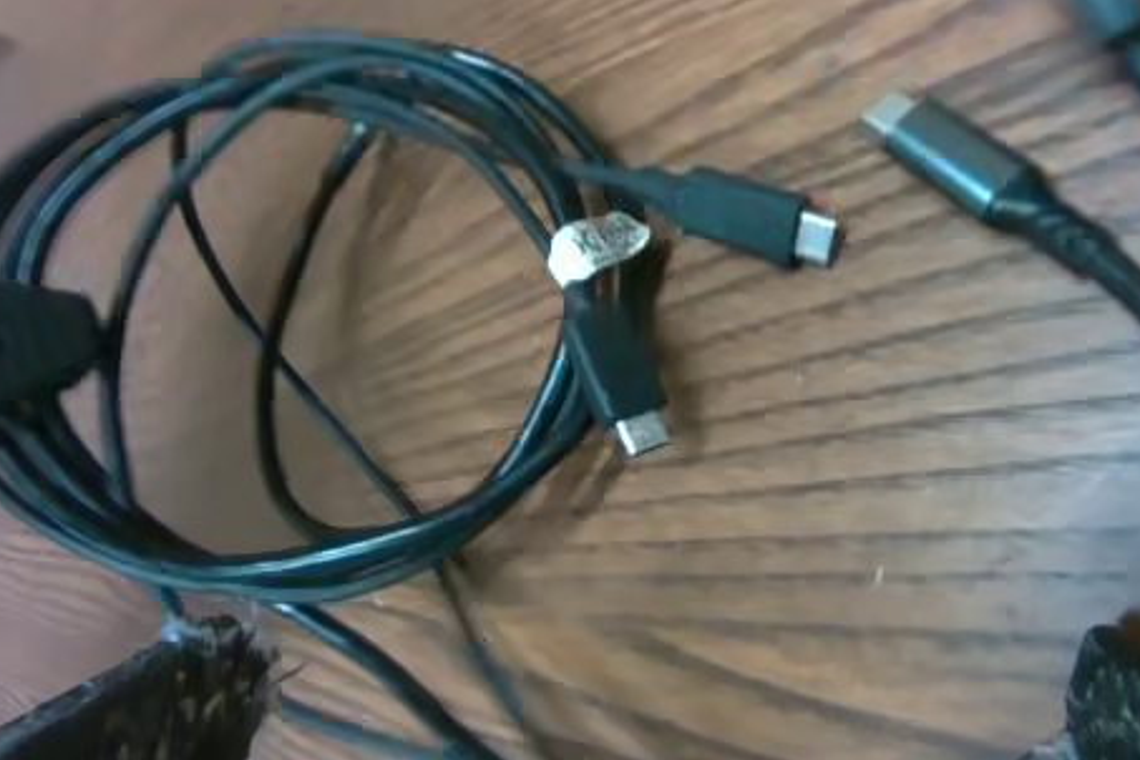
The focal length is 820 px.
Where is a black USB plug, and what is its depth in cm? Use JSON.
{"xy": [610, 348], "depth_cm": 14.1}
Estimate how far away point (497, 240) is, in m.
0.20
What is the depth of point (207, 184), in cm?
33.3
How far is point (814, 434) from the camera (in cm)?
13.5
